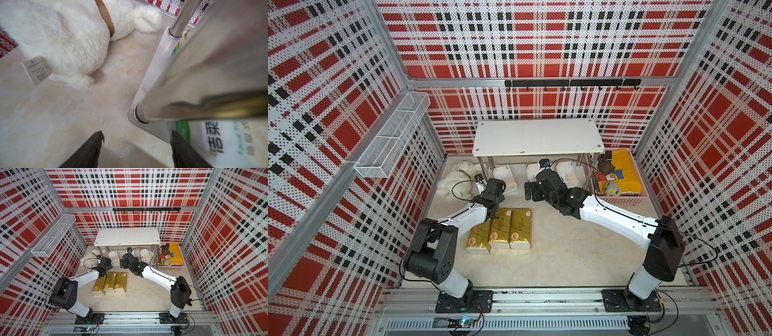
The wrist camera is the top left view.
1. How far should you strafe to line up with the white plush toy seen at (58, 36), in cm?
left by 9.5 centimeters
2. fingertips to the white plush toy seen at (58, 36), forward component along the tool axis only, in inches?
2.6 inches
